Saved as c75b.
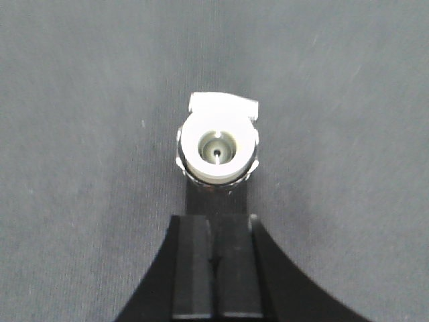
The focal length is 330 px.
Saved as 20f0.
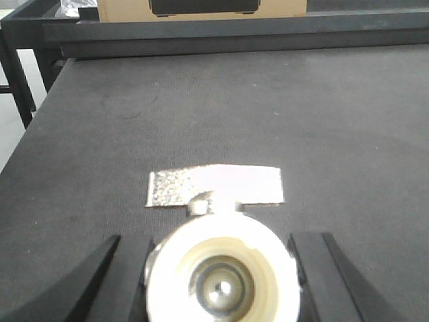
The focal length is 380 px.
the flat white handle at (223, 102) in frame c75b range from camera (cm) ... 21
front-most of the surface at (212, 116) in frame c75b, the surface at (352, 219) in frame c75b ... surface at (212, 116) in frame c75b
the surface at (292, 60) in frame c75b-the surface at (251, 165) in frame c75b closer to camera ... surface at (251, 165) in frame c75b
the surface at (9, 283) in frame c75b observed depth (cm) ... 25
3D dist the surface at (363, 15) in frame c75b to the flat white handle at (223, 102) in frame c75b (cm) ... 21
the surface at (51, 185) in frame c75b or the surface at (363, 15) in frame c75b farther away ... surface at (363, 15) in frame c75b
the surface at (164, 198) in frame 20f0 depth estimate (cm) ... 15
